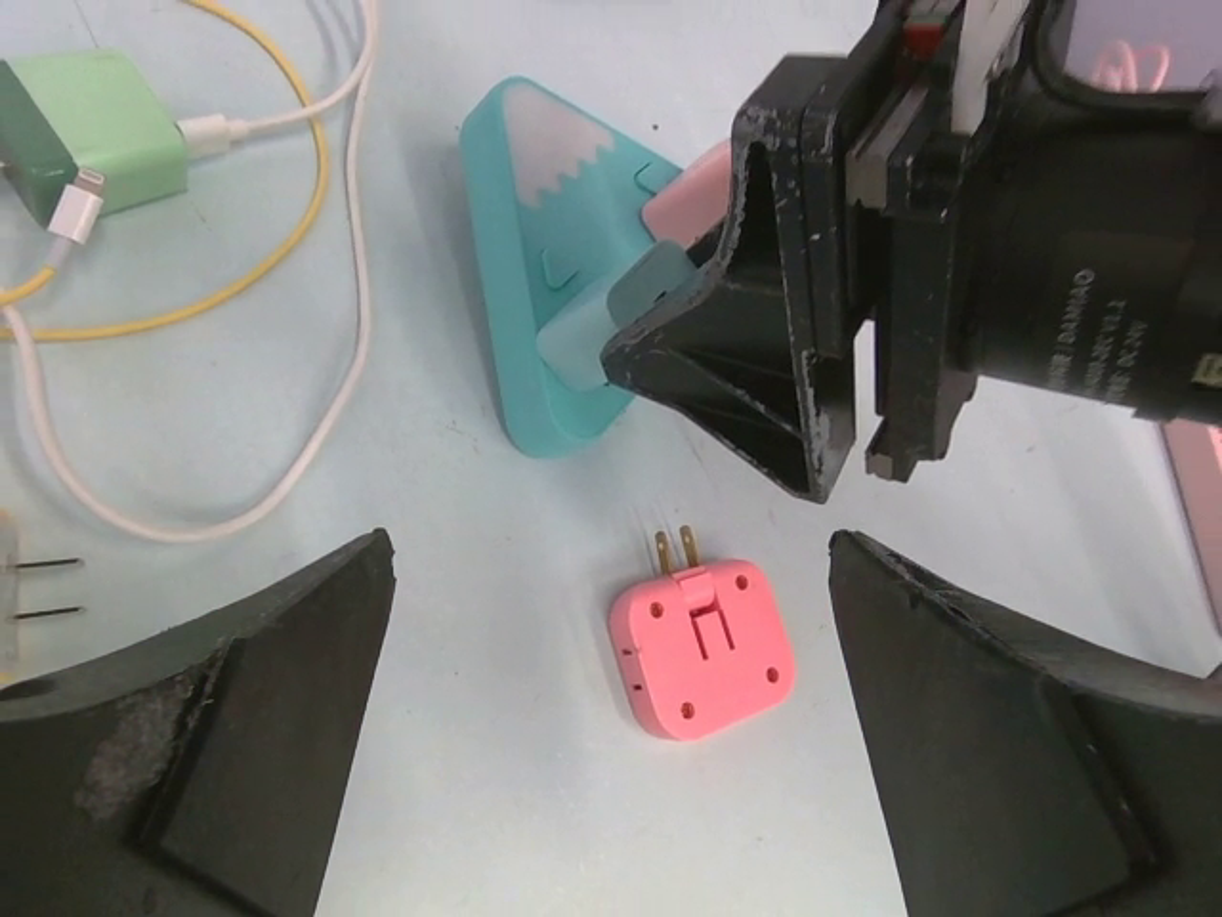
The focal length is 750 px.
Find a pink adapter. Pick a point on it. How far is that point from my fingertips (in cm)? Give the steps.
Where the fingertips would meet: pixel (608, 553), depth ~ 14.9 cm
Pink adapter: pixel (697, 635), depth ~ 26.9 cm
Forward = object depth - fingertip depth = 26.9 - 14.9 = 12.0 cm
Right of the fingertips ~ 3.1 cm
Down from the fingertips ~ 4.4 cm
Distance = sqrt(forward**2 + right**2 + down**2) = sqrt(12.0**2 + 3.1**2 + 4.4**2) = 13.2 cm
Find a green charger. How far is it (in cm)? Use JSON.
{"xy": [83, 109], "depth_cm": 21.6}
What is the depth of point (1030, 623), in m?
0.096
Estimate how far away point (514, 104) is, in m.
0.265
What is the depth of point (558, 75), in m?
0.349
